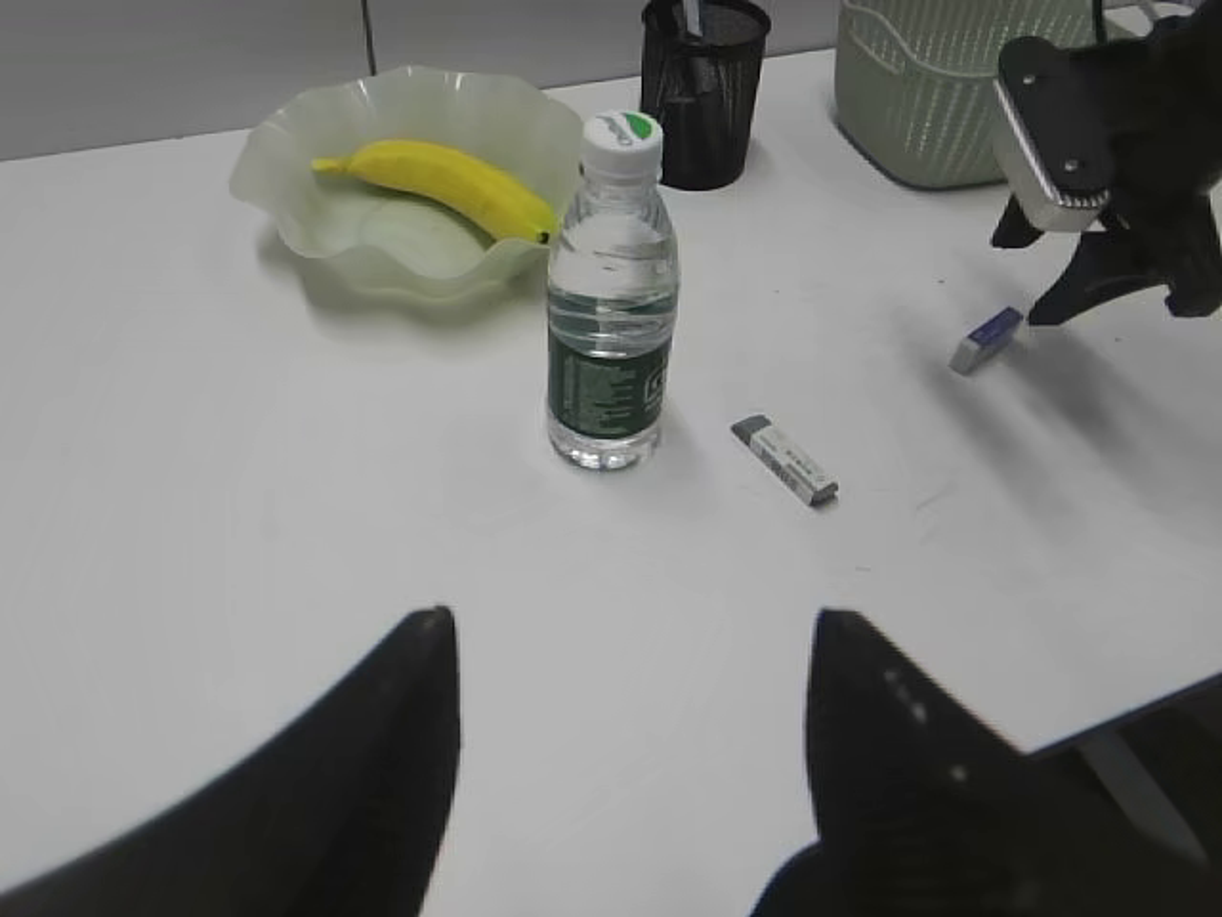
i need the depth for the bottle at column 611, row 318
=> approximately 0.398 meters
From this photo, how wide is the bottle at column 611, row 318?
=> approximately 0.057 meters
